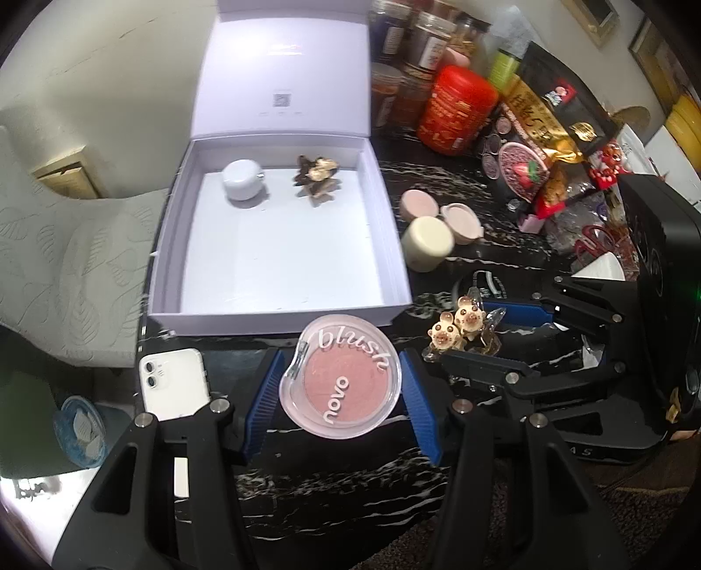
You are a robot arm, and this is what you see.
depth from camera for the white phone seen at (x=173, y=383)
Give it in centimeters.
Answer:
20.4
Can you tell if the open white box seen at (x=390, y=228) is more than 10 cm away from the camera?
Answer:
Yes
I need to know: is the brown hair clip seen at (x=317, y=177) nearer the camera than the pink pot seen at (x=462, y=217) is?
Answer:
Yes
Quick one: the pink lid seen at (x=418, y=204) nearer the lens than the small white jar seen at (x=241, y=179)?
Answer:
No
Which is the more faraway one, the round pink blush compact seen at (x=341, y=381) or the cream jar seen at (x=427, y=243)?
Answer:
cream jar
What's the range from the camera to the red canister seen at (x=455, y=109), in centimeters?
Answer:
33.1
